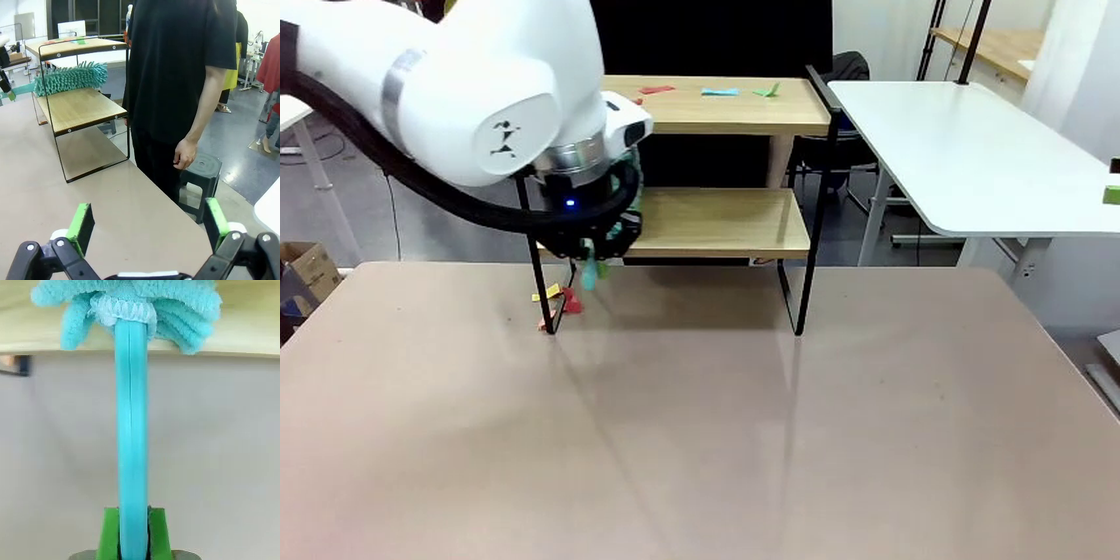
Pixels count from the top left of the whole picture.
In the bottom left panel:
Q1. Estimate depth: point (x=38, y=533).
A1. 0.332 metres

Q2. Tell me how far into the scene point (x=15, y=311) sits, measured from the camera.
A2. 0.162 metres

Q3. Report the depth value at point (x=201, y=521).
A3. 0.335 metres

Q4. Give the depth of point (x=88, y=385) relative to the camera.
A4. 0.325 metres

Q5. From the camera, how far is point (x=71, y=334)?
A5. 0.125 metres

